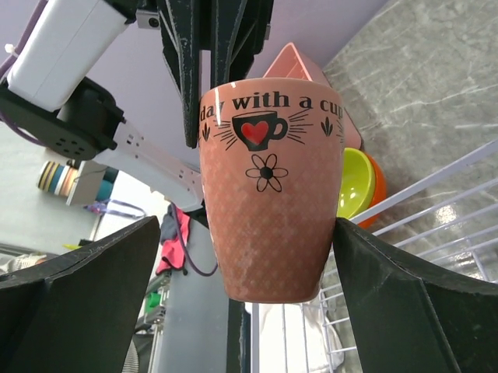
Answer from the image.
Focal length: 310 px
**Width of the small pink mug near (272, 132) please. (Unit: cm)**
5.6 centimeters wide.

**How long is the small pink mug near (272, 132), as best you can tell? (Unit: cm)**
Looks like 8.6 centimeters.

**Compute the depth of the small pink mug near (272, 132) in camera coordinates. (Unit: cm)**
Depth: 11.3 centimeters.

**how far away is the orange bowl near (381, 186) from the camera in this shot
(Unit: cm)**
The camera is 34.7 centimeters from the orange bowl near (381, 186).

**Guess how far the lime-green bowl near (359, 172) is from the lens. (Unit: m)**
The camera is 0.383 meters from the lime-green bowl near (359, 172).

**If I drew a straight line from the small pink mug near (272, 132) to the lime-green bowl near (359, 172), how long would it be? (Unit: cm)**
Roughly 29.7 centimeters.

